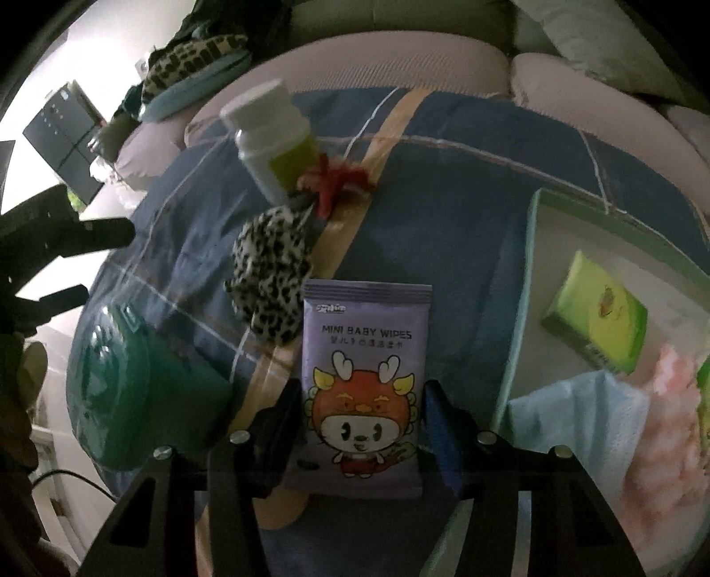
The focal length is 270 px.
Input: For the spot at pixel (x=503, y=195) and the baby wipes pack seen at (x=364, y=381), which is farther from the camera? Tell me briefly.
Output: It's the spot at pixel (x=503, y=195).
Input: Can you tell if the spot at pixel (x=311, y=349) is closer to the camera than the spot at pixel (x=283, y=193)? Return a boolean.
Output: True
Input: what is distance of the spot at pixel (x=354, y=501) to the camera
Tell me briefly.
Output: About 119 mm.
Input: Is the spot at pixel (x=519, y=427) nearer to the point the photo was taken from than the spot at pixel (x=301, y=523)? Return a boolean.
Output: True
